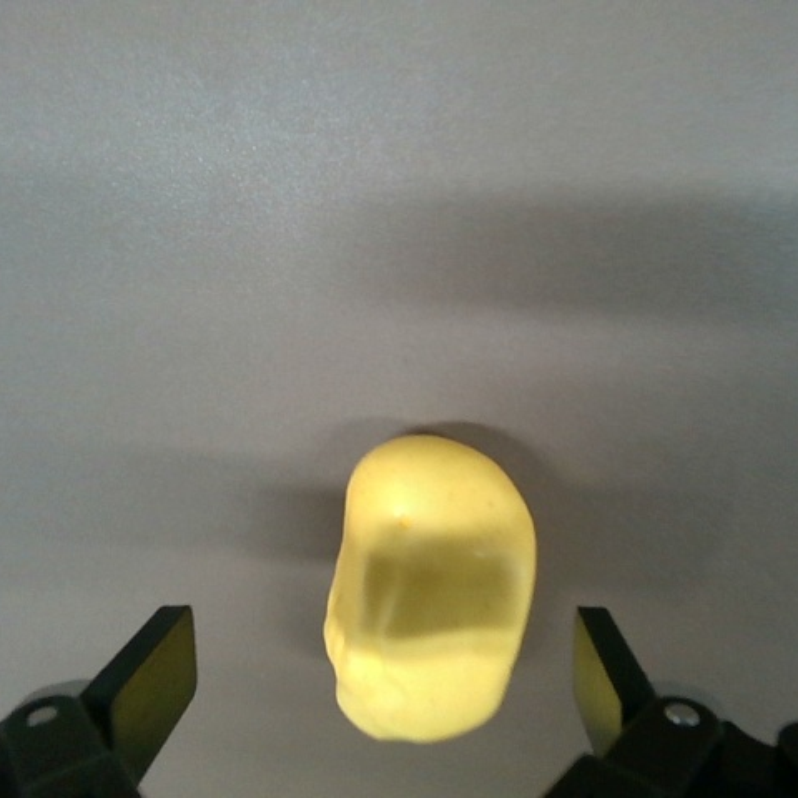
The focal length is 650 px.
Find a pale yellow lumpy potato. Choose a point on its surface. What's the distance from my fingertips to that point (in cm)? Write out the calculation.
Where the fingertips would meet: pixel (385, 649), depth ≈ 16.4 cm
Pale yellow lumpy potato: pixel (429, 599), depth ≈ 15.9 cm
Forward = object depth − fingertip depth = 15.9 − 16.4 = -0.5 cm
Right of the fingertips ≈ 1.1 cm
Down from the fingertips ≈ -1.5 cm
Total distance = √(forward² + right² + down²) = √((-0.5)² + 1.1² + (-1.5)²) = 1.9 cm
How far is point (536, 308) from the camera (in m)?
0.18
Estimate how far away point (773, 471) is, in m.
0.18
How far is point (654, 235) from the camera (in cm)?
16.9
